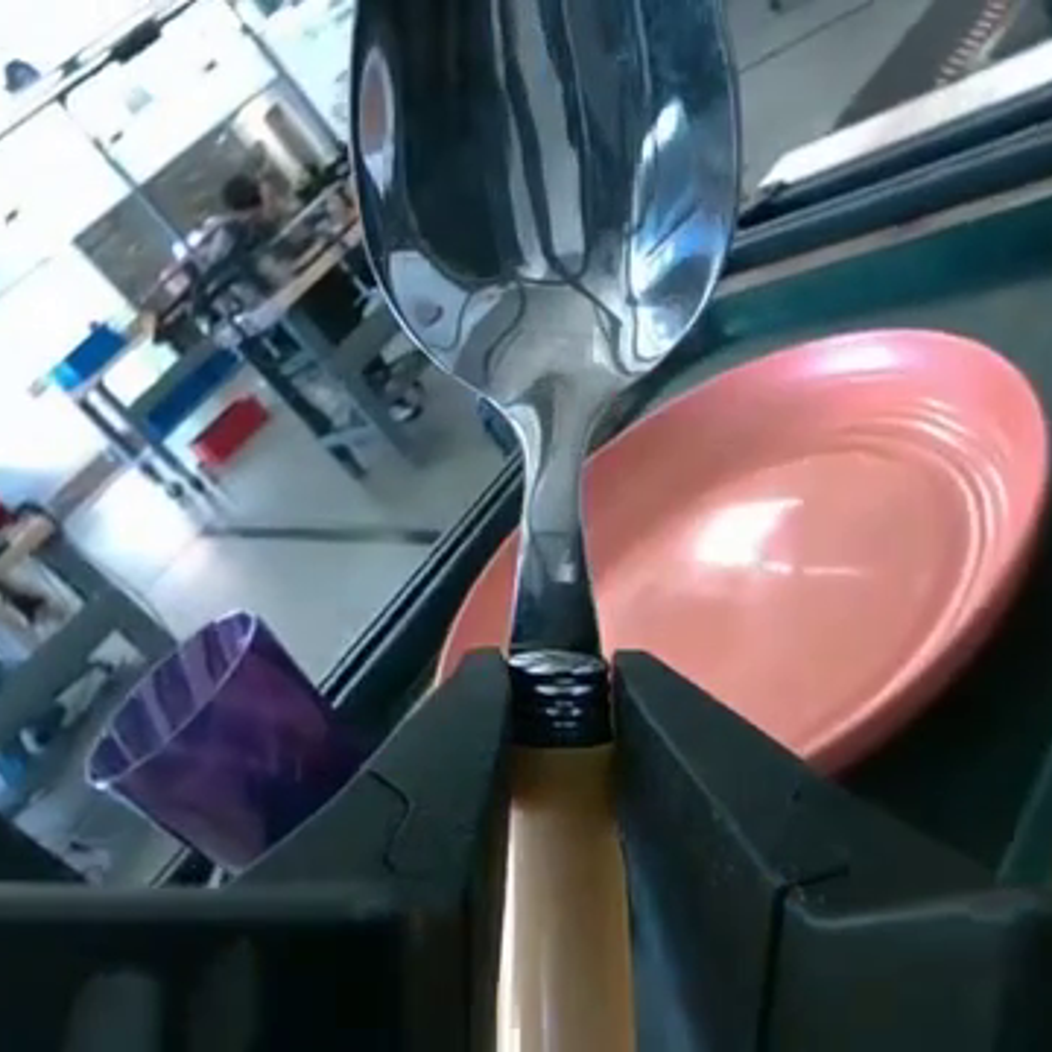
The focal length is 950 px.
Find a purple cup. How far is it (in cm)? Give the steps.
Location: (226, 755)
Endpoints: (145, 814), (306, 678)
Apparent size = √((306 - 145)² + (814 - 678)²) = 211 px
Actual size ≈ 7.7 cm
Depth = focal length × actual size / apparent size = 950 × 7.7 / 211 = 34.7 cm
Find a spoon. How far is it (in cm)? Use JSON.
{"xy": [530, 191], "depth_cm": 12.2}
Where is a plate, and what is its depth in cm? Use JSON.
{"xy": [816, 501], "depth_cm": 38.5}
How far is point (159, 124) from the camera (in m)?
4.20
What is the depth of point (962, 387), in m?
0.34
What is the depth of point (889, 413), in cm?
37.3
